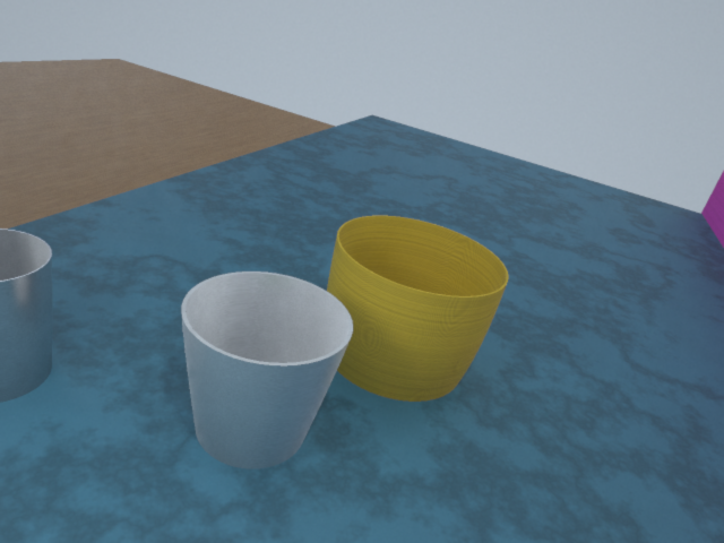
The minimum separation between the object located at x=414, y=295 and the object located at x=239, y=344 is 4.7 cm.
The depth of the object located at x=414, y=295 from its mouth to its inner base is 12.9 cm.
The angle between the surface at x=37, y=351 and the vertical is 2 deg.
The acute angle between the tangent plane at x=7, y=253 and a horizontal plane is 89 deg.
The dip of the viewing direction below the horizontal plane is 26 deg.
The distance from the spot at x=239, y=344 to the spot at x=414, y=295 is 16.9 cm.
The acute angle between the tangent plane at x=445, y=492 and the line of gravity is 90 deg.
